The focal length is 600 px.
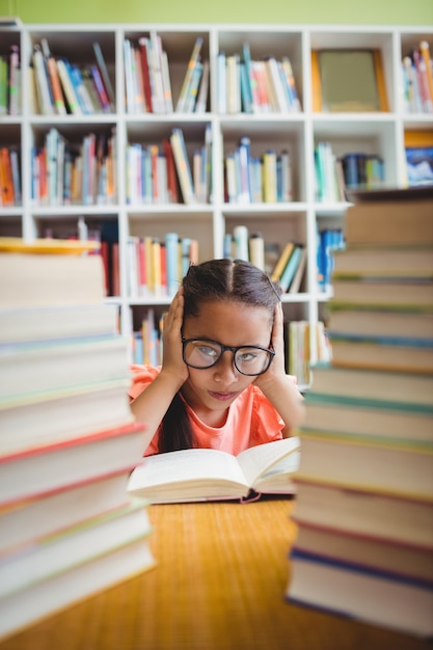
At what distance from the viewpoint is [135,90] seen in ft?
8.98

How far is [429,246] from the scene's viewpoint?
0.47 m

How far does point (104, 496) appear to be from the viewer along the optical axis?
0.53 meters

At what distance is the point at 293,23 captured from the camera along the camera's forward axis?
2994 millimetres

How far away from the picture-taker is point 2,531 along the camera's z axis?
18.1 inches

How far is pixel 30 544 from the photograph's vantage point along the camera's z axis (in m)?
0.47

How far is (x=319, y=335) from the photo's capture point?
277 centimetres

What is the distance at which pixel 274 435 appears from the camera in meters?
1.48

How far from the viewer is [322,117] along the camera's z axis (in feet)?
9.07

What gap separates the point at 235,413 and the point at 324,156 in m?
1.72

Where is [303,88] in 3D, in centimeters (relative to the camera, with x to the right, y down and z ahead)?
(40, -108, 277)

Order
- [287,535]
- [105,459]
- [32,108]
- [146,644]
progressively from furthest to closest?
1. [32,108]
2. [287,535]
3. [105,459]
4. [146,644]

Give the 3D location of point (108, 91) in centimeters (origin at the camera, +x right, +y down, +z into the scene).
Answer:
(-49, -106, 276)

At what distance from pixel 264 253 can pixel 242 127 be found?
606 mm

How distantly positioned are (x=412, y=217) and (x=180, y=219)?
2607 millimetres

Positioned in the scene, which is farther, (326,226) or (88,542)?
(326,226)

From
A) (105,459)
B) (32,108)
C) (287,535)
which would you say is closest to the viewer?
(105,459)

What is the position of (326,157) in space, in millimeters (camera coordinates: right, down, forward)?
(521, -793, 2859)

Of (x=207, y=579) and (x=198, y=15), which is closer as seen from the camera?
(x=207, y=579)

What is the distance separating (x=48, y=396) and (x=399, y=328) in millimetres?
284

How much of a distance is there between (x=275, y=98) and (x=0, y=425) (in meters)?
2.61

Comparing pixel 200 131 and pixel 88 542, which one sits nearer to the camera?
pixel 88 542

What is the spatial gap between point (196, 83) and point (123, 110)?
1.19 ft
